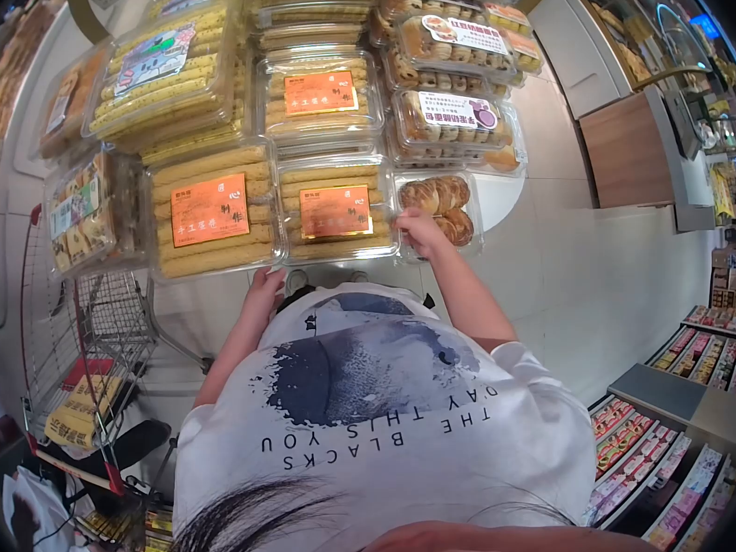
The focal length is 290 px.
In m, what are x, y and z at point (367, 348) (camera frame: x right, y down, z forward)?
(0.000, 0.066, 0.255)

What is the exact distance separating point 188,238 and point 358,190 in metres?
0.310

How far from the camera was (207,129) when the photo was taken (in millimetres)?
350

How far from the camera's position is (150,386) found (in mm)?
1169

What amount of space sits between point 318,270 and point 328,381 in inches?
43.18

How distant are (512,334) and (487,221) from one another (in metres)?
0.442

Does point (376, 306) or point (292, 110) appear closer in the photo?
point (376, 306)

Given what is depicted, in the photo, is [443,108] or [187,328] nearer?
[443,108]

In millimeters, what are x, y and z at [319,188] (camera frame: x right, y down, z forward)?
(-90, -162, 509)

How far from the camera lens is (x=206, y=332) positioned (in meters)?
1.200

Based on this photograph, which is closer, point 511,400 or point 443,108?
point 511,400

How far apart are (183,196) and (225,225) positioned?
89 mm

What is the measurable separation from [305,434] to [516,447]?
165 mm

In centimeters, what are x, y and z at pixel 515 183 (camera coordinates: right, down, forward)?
(43.8, -27.1, 73.2)

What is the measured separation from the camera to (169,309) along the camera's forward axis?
1.186 m

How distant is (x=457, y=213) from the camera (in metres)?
0.662

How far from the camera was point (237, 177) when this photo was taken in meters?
0.361

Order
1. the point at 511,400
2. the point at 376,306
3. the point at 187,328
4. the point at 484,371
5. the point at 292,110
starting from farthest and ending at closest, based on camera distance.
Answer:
the point at 187,328 > the point at 292,110 > the point at 376,306 > the point at 484,371 > the point at 511,400

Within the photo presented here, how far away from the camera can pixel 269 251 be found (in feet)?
1.288

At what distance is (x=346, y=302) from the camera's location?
0.359m

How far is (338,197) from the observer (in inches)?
20.08

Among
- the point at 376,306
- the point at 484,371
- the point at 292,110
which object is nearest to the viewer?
the point at 484,371

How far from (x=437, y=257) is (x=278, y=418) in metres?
0.363
